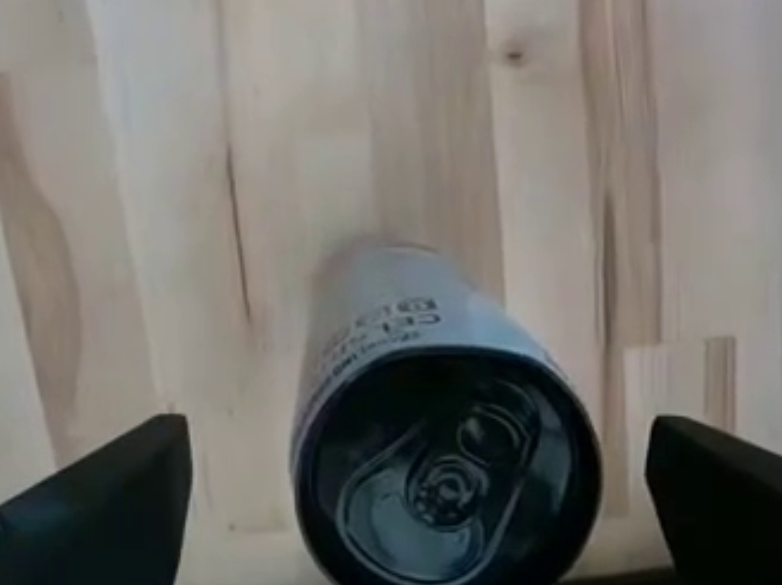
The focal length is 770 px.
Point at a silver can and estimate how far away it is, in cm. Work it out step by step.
Position in the image: (443, 438)
Opposite edges: (295, 420), (599, 460)
Span in pixels = √((599 - 295)² + (460 - 420)²) = 307 px
Actual span ≈ 5.3 cm
Depth = focal length × actual span / span in pixels = 770 × 5.3 / 307 = 13.3 cm
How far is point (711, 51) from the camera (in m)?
0.266
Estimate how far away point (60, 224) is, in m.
0.273
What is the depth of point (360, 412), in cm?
13.3
